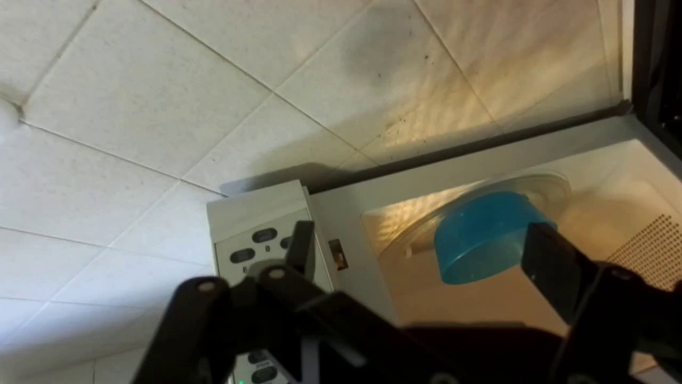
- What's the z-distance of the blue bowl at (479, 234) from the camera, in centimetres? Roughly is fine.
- Approximately 34 cm.
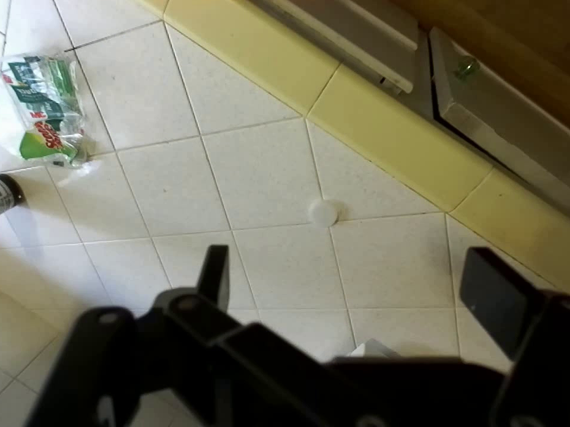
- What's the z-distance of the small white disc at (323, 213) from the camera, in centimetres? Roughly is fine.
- Approximately 43 cm.
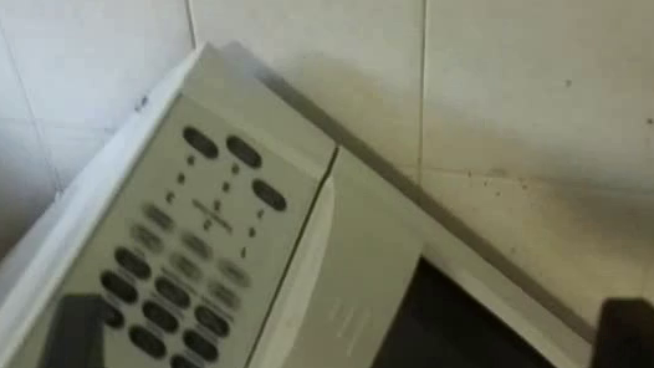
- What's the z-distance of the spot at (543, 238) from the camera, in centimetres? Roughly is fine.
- Approximately 46 cm.
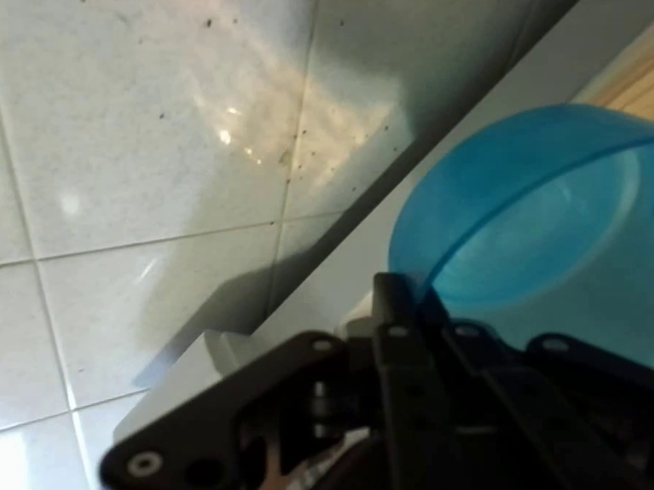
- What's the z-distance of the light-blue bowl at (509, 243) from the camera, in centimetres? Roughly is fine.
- Approximately 21 cm.
